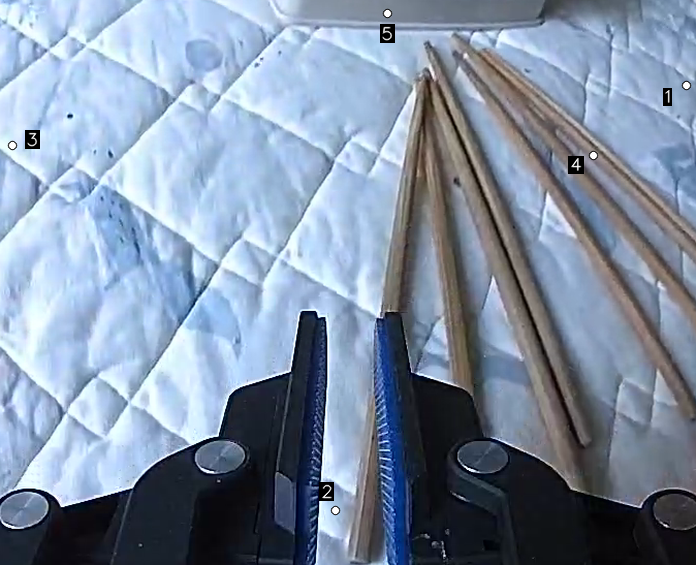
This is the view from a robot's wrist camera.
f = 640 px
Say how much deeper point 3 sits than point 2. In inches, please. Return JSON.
{"value_in": 2.1}

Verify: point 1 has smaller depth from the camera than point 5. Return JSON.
{"value": false}

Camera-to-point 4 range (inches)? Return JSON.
{"value_in": 12.4}

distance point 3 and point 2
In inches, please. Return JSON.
{"value_in": 7.6}

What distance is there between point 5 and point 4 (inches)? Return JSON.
{"value_in": 5.7}

